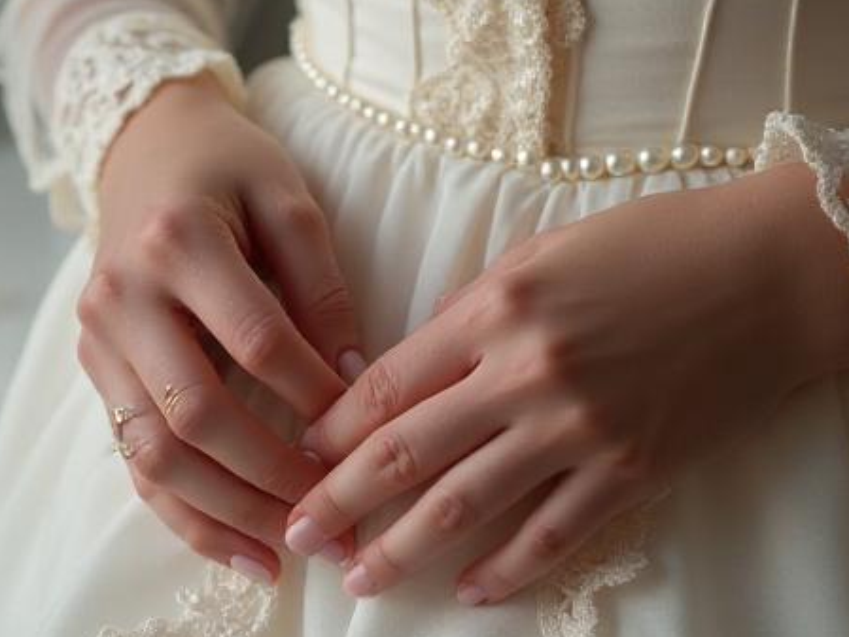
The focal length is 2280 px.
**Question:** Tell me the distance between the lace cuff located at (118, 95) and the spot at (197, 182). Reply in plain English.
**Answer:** approx 7.6 cm

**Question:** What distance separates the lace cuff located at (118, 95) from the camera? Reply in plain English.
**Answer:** Estimated at 80.2 cm.

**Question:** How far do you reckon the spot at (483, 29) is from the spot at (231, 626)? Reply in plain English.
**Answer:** Looks like 20.6 cm.

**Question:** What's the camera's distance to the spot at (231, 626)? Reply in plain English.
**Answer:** The spot at (231, 626) sits about 71.1 cm away.

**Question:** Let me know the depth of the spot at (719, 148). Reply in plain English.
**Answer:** I'd say 72.9 cm.

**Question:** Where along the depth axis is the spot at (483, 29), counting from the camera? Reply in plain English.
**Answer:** Around 73.2 cm.

